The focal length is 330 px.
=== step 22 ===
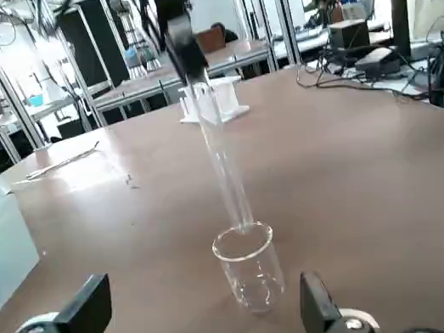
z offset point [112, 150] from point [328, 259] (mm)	672
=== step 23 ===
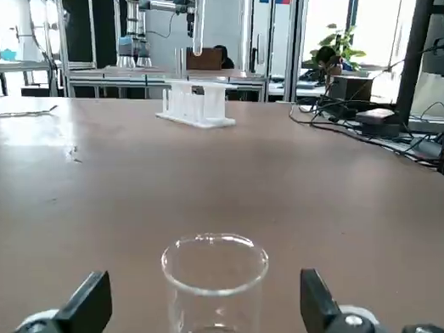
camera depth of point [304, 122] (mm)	875
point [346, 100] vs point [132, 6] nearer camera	point [346, 100]
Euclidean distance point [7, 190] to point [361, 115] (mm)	731
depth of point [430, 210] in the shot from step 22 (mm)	309
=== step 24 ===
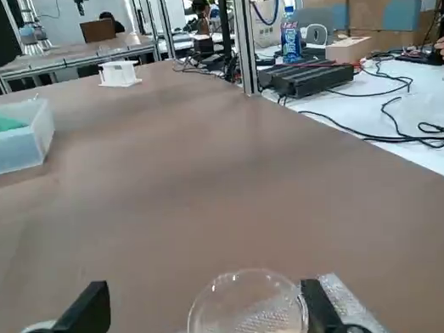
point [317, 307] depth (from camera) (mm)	112
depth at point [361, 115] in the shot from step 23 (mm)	789
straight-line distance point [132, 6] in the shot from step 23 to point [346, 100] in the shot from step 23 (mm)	2212
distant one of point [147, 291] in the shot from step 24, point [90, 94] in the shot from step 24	point [90, 94] in the shot from step 24
